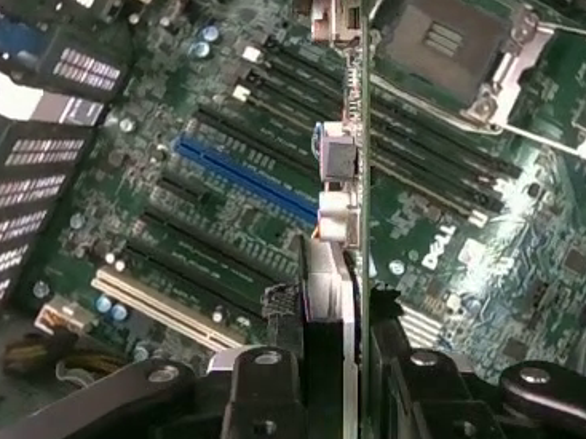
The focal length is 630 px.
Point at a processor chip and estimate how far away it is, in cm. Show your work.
Location: (443, 40)
Edge pixels: (395, 16), (494, 66)
Apparent span = √((494 − 395)² + (66 − 16)²) = 111 px
Actual span ≈ 6.0 cm
Distance from the camera = focal length × actual span / apparent span = 630 × 6.0 / 111 = 34.1 cm
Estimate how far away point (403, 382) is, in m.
0.101
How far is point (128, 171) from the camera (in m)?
0.339
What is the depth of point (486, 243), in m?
0.339
